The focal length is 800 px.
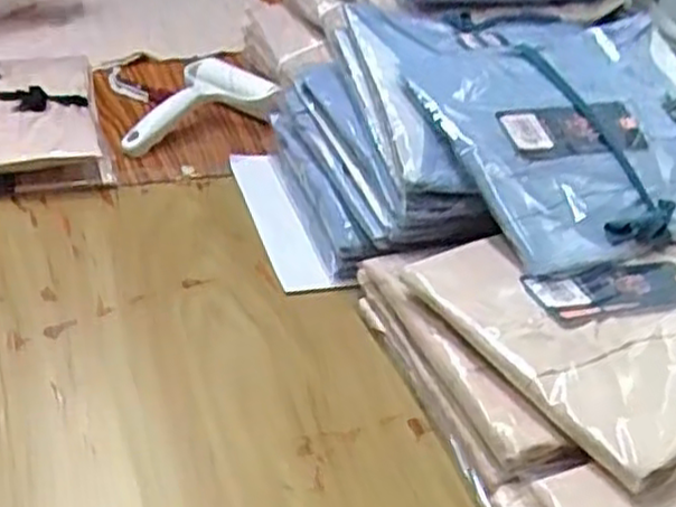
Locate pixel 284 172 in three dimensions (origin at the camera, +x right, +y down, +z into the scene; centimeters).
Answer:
(-5.3, -7.8, 77.2)

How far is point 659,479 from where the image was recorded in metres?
0.451

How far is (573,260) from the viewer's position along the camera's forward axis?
22.58 inches

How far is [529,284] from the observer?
0.554m

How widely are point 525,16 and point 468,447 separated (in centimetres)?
44.4

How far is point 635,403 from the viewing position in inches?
18.76

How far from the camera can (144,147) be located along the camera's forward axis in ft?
2.639

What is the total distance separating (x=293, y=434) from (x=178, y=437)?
7.7 centimetres

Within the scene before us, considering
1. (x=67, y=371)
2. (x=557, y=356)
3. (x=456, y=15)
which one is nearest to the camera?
(x=557, y=356)

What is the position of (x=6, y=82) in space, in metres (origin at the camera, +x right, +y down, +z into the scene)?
(-0.335, -0.173, 0.780)

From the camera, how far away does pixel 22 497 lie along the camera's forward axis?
0.462 metres

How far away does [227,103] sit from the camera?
0.871 metres

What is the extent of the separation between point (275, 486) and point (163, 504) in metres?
0.071

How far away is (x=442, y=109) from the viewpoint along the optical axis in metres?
0.613

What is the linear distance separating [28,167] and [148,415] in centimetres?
27.9

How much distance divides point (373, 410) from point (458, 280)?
10.8 centimetres

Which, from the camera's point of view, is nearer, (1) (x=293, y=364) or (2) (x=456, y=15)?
(1) (x=293, y=364)

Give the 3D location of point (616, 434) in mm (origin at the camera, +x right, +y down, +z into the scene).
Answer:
(152, 101, 461)

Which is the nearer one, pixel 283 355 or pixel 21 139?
pixel 283 355

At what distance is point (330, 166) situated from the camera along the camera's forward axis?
684 millimetres

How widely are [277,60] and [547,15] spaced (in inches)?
11.74

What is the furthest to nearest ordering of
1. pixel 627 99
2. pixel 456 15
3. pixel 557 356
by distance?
pixel 456 15 > pixel 627 99 > pixel 557 356

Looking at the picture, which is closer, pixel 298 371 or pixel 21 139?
pixel 298 371
